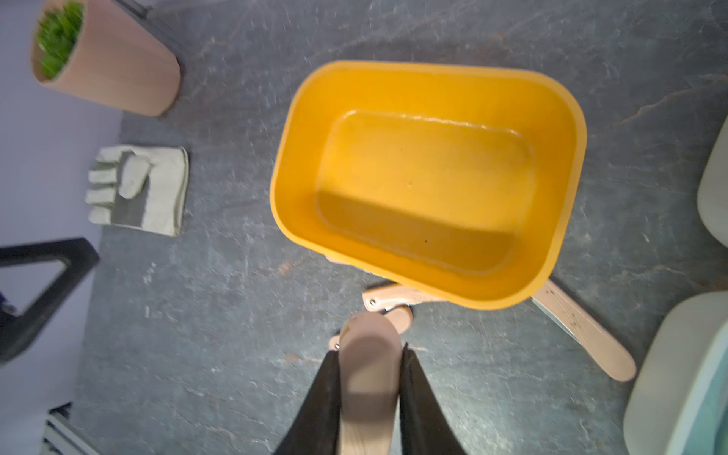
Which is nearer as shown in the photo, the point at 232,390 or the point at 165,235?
the point at 232,390

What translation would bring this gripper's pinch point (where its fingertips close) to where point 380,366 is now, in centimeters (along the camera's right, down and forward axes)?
(0.4, -0.8, -1.4)

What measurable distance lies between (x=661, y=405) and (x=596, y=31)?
287 mm

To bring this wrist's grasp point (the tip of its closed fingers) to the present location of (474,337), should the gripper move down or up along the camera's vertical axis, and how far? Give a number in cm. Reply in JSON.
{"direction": "down", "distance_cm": 4.9}

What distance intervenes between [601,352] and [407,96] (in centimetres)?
25.6

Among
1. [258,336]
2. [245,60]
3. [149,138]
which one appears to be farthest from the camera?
[149,138]

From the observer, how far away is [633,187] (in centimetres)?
20.8

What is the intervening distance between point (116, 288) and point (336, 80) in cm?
48.9

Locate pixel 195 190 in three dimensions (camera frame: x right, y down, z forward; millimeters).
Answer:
(-251, -44, 381)

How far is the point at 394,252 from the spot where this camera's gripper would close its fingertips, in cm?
17.6

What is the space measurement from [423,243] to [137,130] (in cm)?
52.0

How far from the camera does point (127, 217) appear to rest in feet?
1.387

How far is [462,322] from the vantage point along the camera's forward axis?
0.797 feet

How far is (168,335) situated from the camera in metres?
0.378

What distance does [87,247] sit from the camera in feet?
0.488

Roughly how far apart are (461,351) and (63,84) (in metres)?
0.544

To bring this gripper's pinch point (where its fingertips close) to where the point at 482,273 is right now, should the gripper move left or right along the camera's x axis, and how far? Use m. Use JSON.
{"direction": "right", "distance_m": 0.109}

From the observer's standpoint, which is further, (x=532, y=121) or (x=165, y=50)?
(x=165, y=50)

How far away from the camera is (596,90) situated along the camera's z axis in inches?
8.72

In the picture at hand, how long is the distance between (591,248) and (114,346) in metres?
0.658

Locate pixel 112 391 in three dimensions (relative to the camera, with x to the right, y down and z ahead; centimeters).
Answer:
(-40.6, 25.4, 41.1)

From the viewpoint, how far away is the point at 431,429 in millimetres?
63

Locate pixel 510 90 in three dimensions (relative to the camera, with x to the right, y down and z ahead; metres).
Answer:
(0.114, -0.096, 0.199)

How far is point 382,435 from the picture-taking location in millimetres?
81

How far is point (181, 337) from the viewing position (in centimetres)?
36.8

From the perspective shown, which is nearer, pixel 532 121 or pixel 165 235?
pixel 532 121

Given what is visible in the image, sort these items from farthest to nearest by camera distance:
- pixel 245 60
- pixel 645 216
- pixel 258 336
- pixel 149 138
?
pixel 149 138
pixel 245 60
pixel 258 336
pixel 645 216
